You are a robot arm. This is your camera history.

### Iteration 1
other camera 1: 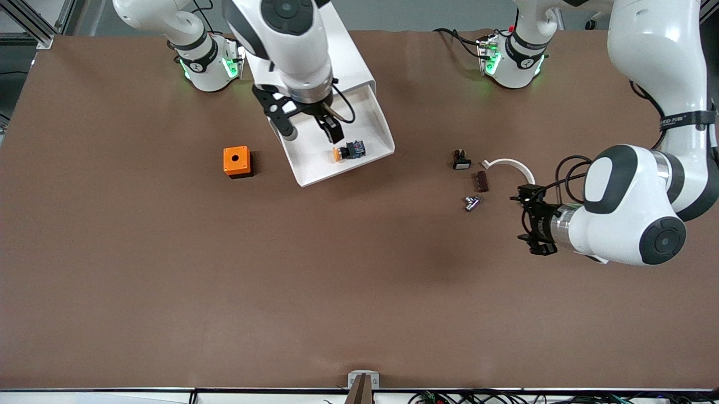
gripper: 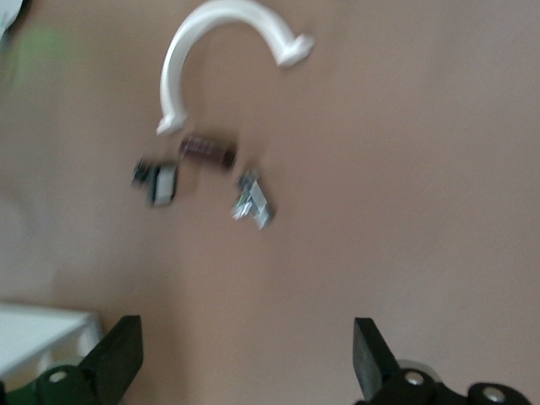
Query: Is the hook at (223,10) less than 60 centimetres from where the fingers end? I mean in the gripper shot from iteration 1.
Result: yes

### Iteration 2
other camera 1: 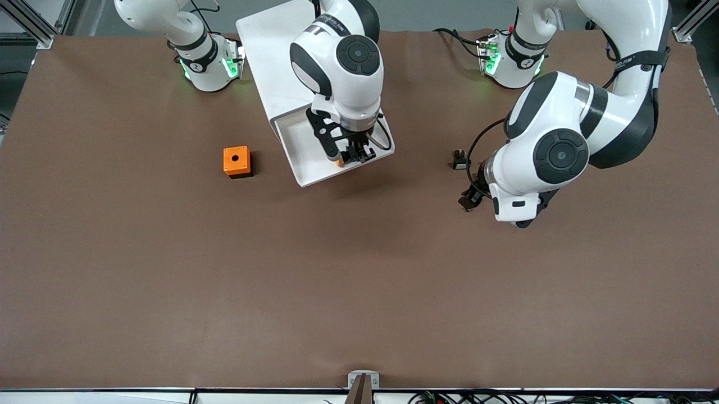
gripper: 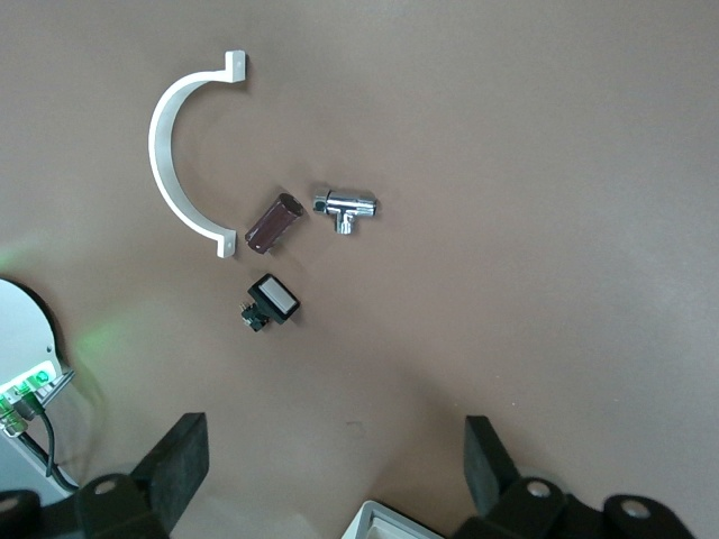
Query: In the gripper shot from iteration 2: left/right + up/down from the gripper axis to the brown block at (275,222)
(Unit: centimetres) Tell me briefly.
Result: 7.5 centimetres to the left and 8.9 centimetres up, roughly.
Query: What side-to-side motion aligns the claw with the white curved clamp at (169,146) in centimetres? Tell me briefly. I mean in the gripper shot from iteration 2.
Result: 19.2 centimetres to the left, more or less.
